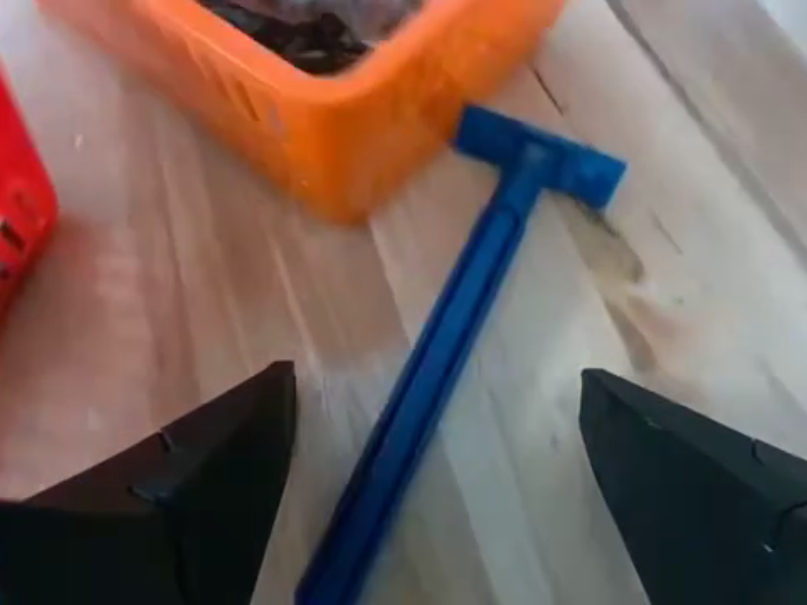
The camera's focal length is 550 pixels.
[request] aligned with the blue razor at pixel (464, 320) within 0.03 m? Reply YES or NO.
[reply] YES
